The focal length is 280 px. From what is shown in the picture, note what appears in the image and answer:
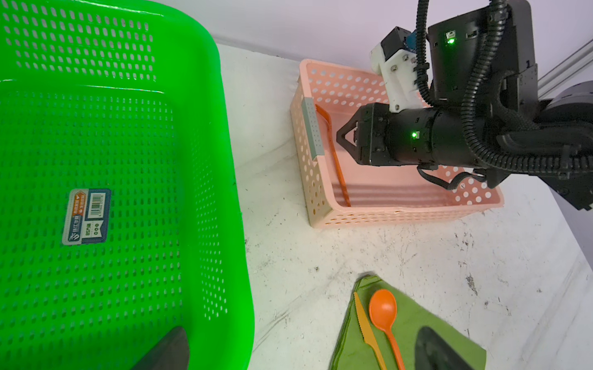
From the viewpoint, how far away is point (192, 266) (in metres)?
0.293

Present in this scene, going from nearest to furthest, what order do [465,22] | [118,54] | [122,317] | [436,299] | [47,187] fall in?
1. [465,22]
2. [122,317]
3. [47,187]
4. [118,54]
5. [436,299]

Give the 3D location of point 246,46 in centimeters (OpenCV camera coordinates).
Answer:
(-8.7, -23.0, 49.8)

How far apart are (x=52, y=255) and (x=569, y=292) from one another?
0.764 m

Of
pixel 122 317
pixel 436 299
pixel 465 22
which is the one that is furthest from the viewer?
pixel 436 299

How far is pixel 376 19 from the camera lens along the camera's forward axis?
484mm

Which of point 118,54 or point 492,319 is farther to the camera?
point 492,319

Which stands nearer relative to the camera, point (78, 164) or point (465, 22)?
point (465, 22)

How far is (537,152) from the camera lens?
0.619 ft

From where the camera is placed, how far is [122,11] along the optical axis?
0.296m

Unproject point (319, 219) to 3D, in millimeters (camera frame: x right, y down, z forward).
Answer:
(27, 39, 339)

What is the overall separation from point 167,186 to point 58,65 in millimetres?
171

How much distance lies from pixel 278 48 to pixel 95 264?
16.37 inches

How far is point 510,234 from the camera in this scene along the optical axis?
50.4 centimetres

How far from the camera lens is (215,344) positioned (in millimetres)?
223

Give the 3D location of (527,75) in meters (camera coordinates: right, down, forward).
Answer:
(0.182, -0.081, 0.215)

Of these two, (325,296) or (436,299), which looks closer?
(325,296)

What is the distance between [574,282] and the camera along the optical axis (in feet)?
1.671

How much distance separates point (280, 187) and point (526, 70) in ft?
0.902

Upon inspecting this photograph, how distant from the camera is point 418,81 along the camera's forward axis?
11.75 inches

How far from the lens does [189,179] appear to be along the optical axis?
0.326m

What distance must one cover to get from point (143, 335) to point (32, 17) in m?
0.305
